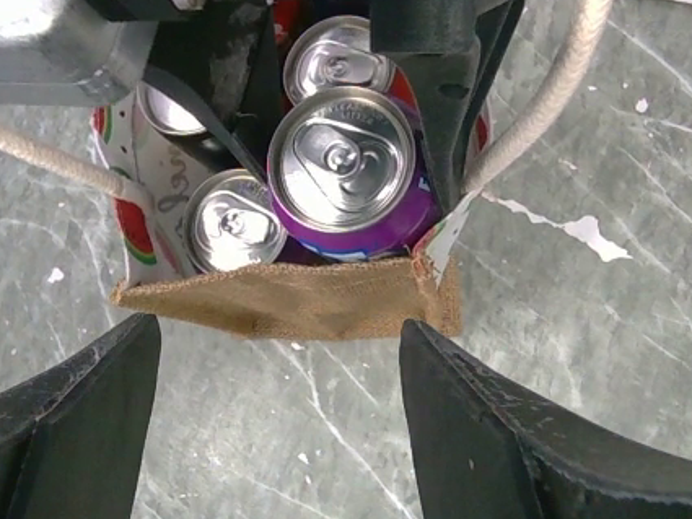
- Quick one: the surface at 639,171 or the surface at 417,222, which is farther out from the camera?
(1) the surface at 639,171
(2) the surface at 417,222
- 1
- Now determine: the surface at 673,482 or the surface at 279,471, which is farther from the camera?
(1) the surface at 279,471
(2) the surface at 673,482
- 1
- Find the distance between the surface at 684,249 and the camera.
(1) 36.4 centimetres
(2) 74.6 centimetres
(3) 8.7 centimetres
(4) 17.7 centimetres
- 1
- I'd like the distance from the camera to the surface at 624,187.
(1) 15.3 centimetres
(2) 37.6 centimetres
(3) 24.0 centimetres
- 2
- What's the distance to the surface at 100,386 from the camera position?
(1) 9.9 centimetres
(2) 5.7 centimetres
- 1
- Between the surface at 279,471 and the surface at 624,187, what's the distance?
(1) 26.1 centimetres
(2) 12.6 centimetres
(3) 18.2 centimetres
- 1
